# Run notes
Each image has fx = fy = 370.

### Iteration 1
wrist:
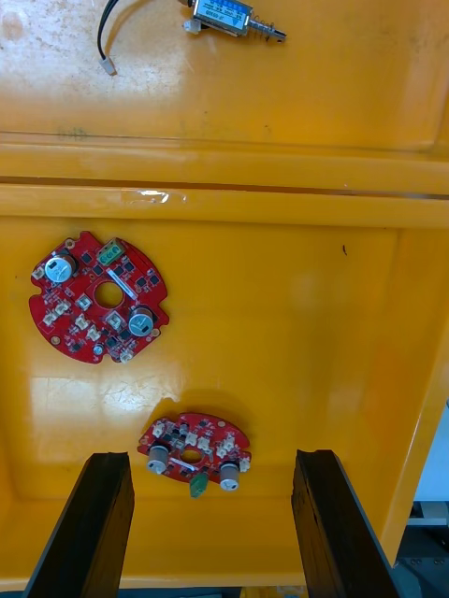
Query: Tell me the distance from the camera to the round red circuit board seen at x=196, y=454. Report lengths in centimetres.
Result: Its depth is about 31.8 centimeters.
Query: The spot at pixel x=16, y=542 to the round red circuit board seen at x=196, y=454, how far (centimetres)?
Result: I'd say 16.4 centimeters.

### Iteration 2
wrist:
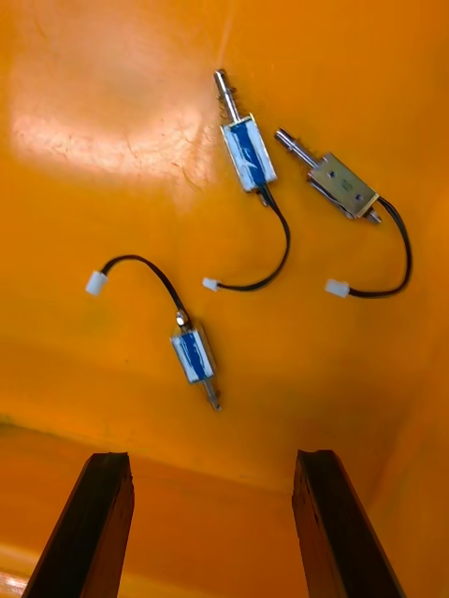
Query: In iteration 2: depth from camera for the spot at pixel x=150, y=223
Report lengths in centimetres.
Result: Roughly 18.5 centimeters.
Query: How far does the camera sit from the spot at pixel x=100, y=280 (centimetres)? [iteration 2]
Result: Its depth is about 19.2 centimeters.
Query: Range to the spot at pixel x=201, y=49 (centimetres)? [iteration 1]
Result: It's 21.1 centimeters away.
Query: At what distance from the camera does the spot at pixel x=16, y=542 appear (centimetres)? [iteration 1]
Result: 30.2 centimeters from the camera.
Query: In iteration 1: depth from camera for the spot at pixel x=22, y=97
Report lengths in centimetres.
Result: Estimated at 21.7 centimeters.
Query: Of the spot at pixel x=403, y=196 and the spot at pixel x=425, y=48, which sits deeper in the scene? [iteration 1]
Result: the spot at pixel x=425, y=48
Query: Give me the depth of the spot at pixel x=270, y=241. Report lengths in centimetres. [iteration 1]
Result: Looks like 25.4 centimeters.
